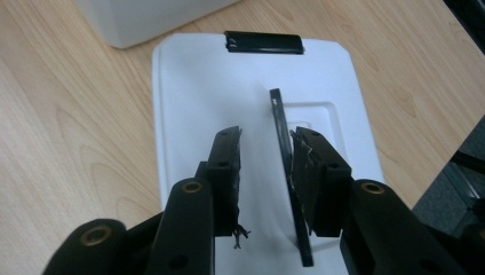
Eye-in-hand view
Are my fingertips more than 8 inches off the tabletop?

no

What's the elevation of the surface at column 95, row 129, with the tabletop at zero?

0.0 inches

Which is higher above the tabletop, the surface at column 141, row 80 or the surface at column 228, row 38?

the surface at column 228, row 38

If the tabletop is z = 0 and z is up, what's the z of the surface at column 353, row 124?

0.9 inches

